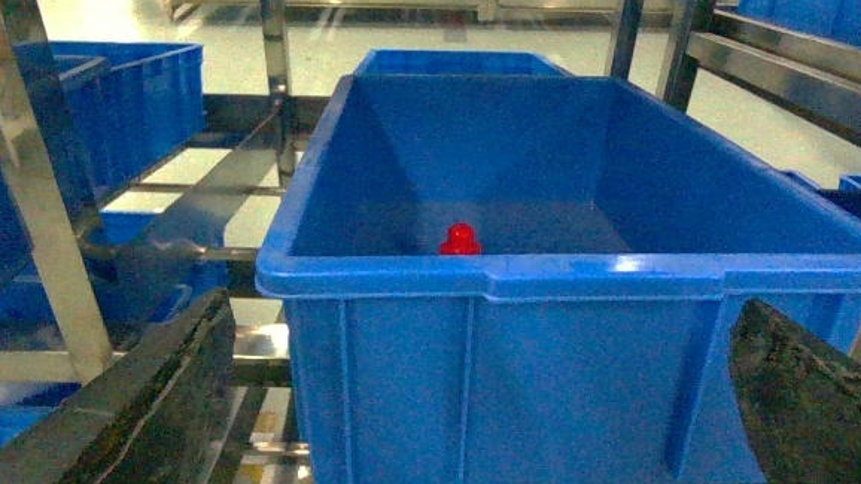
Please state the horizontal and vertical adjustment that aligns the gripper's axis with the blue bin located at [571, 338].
2.5 inches right, 6.3 inches down
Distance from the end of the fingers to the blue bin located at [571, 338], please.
9.1 inches
